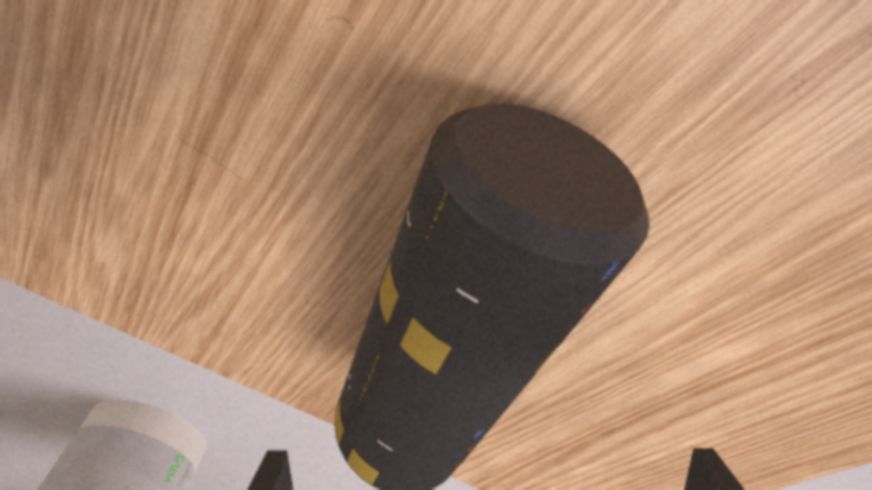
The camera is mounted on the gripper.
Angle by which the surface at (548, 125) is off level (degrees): 90
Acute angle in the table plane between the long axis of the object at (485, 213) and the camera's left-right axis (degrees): 73
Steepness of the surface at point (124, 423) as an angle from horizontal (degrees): 89
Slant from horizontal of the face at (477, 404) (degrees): 17
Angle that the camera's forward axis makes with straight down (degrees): 43
